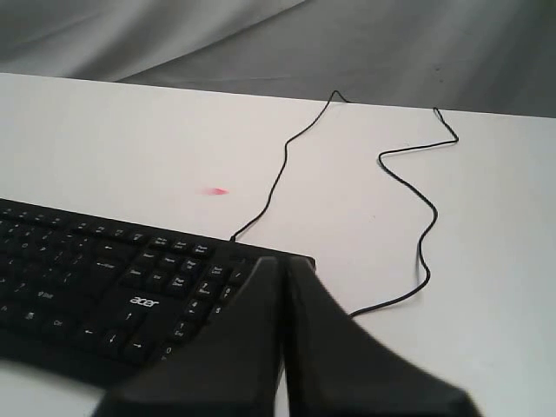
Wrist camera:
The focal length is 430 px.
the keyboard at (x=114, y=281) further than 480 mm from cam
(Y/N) N
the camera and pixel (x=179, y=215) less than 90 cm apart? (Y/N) Y
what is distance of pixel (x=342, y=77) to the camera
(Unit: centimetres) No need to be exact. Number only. 123
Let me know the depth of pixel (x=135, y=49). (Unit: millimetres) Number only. 1305
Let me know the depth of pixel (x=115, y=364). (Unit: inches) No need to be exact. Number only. 11
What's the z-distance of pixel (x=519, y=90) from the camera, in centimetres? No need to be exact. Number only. 117
